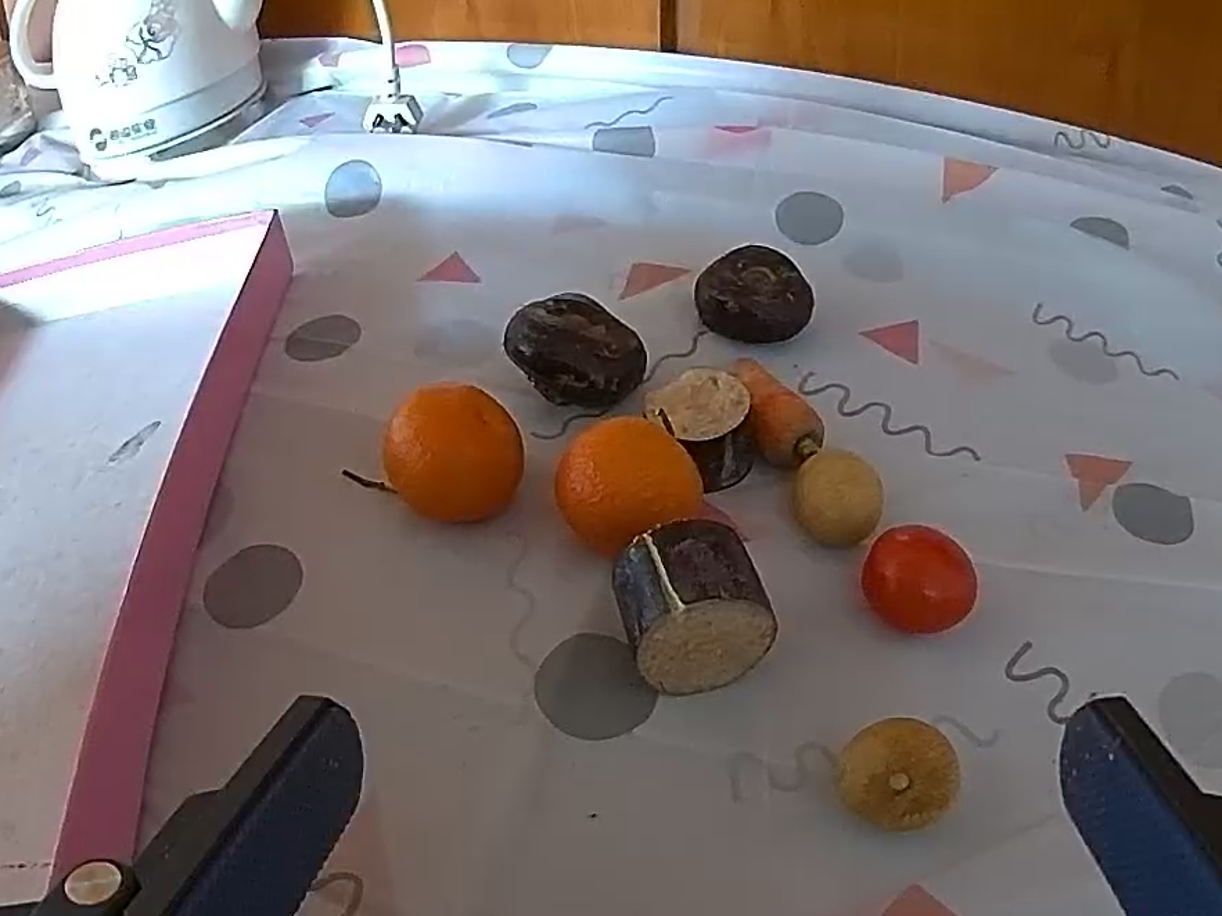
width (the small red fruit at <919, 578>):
32 mm
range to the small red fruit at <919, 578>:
213 mm
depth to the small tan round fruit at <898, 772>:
169 mm
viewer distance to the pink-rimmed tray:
223 mm
